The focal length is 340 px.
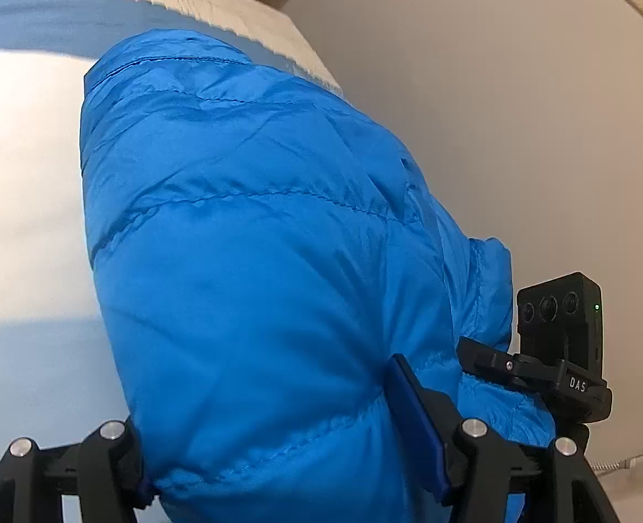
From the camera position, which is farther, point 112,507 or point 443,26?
point 443,26

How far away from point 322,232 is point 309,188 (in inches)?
0.67

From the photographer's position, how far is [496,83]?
94.3cm

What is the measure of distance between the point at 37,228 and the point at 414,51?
4.583 ft

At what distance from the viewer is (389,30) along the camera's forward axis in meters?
1.219

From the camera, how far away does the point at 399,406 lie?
97 mm

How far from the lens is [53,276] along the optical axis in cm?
16.9

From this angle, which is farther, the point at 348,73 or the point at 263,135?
the point at 348,73

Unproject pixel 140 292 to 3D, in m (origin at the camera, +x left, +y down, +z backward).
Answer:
(0.049, 0.008, -0.083)

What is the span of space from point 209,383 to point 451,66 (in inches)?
52.43

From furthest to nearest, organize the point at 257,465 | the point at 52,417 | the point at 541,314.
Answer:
the point at 541,314
the point at 52,417
the point at 257,465

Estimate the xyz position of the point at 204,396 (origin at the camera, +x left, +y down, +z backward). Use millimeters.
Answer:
(28, 33, -75)

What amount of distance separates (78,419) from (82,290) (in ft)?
0.273

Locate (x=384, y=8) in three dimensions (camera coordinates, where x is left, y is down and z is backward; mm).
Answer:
(-314, -1169, -1232)

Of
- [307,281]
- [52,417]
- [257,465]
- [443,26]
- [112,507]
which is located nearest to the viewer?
[112,507]

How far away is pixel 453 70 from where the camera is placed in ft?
3.419

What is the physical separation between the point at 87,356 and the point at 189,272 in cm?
14.3

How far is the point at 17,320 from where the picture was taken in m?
0.139

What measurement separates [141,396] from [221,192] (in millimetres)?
63

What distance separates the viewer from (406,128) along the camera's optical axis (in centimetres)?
119.1

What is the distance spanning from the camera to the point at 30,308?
0.148 meters

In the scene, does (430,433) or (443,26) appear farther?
(443,26)

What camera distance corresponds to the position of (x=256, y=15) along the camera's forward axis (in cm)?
76.6
